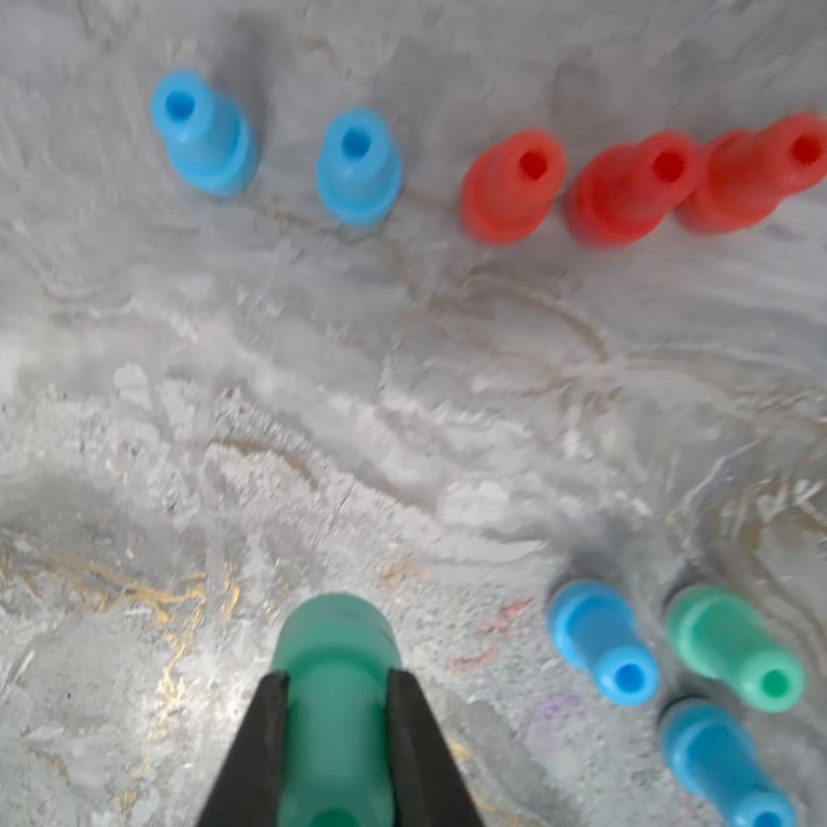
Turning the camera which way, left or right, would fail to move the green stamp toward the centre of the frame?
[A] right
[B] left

[B]

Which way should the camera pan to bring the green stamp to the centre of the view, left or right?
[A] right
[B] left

[A]

